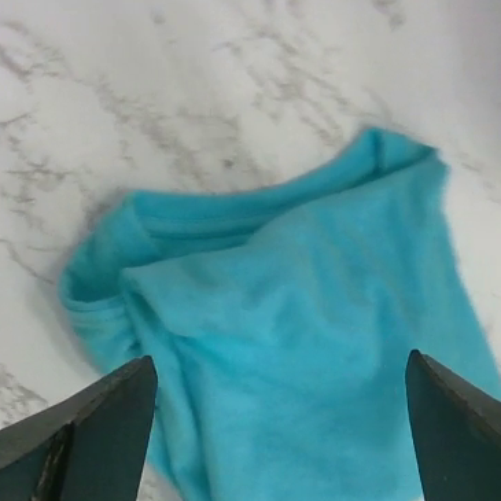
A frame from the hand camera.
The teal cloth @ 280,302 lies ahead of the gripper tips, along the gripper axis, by 90 millimetres.
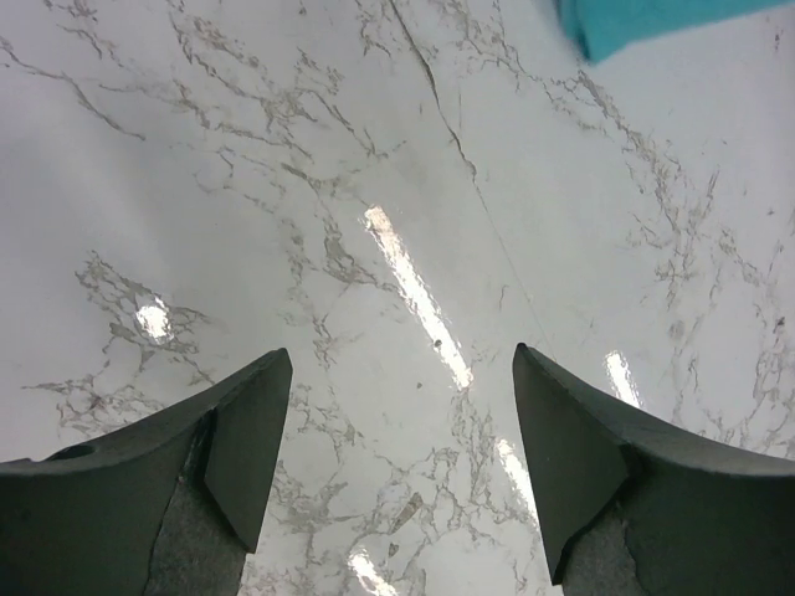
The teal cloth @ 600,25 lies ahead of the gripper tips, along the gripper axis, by 159 millimetres.
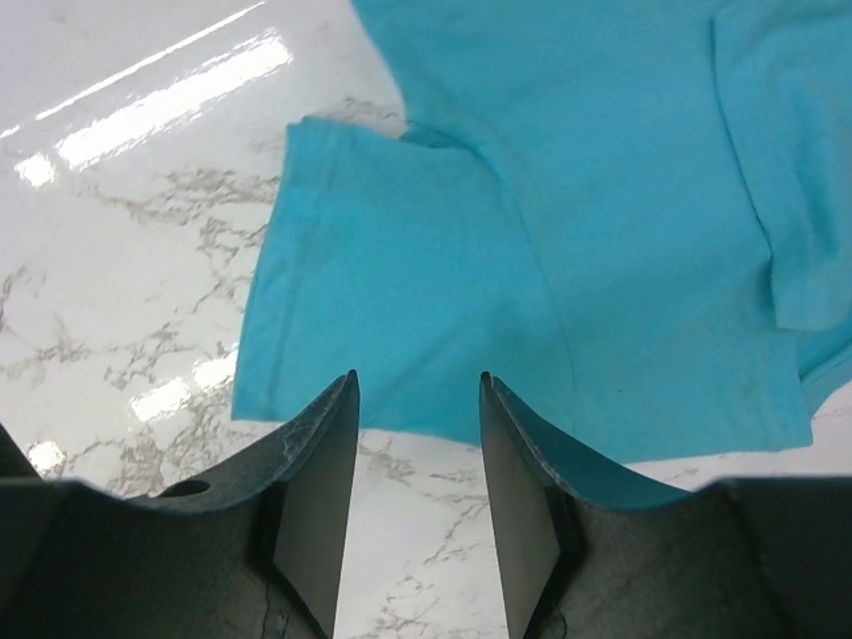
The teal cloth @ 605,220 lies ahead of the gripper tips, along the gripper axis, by 126 millimetres.
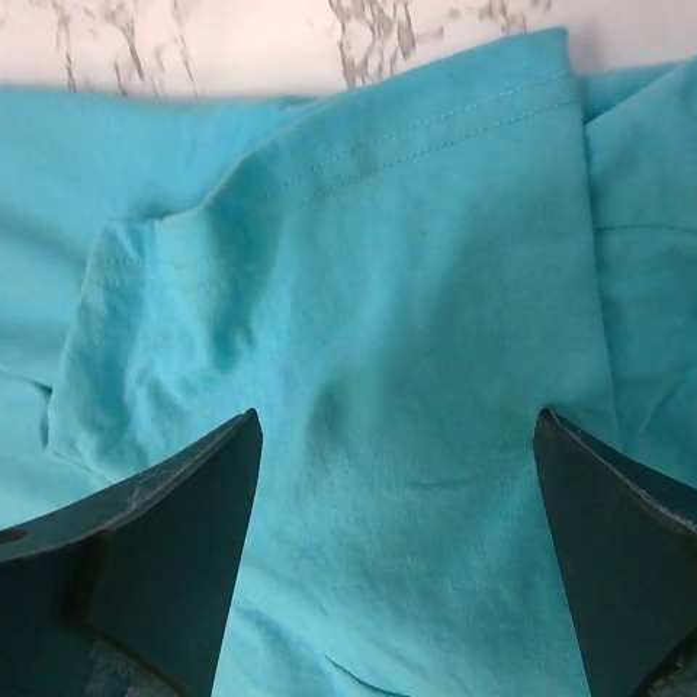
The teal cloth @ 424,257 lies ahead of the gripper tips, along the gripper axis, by 31 millimetres.
